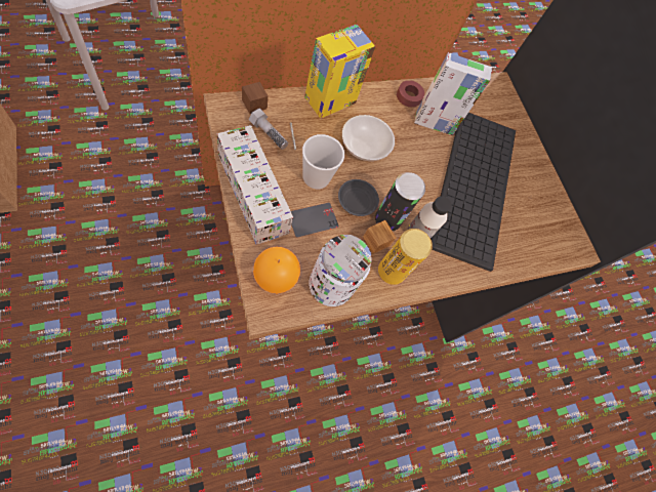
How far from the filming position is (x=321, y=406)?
4.808 ft

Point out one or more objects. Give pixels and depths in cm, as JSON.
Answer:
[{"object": "card", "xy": [314, 219], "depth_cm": 85.0}, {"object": "bolt", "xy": [268, 128], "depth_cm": 88.5}, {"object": "box", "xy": [452, 93], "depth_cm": 89.1}, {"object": "cube", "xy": [254, 97], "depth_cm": 89.0}]

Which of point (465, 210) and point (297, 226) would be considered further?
point (465, 210)

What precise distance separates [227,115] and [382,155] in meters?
0.323

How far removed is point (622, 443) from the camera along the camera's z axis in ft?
5.242

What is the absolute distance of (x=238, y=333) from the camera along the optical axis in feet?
4.953

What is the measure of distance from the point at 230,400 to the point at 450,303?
31.09 inches

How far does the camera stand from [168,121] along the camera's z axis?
70.32 inches

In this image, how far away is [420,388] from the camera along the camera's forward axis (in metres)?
1.546

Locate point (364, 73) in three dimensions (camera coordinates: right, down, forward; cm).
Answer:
(7.2, -34.1, 89.7)

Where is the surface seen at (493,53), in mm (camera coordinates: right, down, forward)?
(832, -966, 2283)

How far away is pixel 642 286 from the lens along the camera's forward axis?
6.168ft

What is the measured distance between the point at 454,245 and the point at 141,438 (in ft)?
3.548

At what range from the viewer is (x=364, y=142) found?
36.93 inches

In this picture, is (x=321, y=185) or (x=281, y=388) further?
(x=281, y=388)

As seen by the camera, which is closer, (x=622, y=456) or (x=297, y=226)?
(x=297, y=226)

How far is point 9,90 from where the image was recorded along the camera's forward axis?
171.4cm

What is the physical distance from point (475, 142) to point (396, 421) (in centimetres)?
95.3
